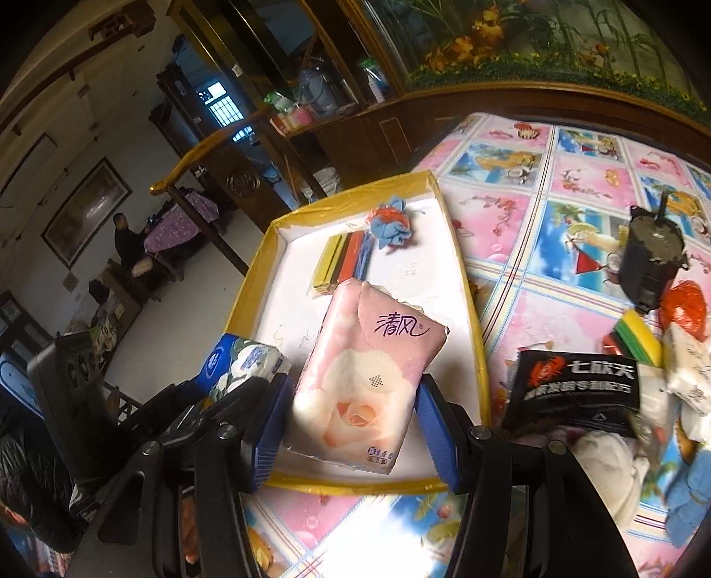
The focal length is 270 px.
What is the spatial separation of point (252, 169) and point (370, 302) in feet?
2.763

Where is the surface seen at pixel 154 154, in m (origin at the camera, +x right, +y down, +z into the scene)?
(-3.335, -2.604, 3.199)

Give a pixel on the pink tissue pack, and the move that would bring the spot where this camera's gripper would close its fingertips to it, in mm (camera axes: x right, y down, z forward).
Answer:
(369,378), offset (6, -8, -22)

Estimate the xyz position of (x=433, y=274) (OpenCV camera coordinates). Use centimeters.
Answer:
(7.9, -3.1, 25.0)

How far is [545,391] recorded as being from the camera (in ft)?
0.403

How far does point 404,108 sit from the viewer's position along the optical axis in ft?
3.702

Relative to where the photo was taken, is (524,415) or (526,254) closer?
(524,415)

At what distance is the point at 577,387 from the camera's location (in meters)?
0.107

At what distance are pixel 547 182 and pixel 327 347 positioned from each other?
14.21 inches

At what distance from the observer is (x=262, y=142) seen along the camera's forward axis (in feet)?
6.162

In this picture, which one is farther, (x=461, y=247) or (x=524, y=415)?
(x=461, y=247)

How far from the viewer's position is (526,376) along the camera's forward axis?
149 millimetres

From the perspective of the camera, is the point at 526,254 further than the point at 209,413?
Yes

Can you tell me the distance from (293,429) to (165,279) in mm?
4062

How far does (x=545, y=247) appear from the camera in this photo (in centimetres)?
21.5

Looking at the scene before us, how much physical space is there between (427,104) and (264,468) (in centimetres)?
149.3

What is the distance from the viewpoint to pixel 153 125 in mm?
2968

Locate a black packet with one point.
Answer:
(578, 387)

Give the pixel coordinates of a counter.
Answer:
(556,187)

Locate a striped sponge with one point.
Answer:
(636, 338)

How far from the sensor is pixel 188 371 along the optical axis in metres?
1.753

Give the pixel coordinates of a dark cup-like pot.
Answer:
(653,262)
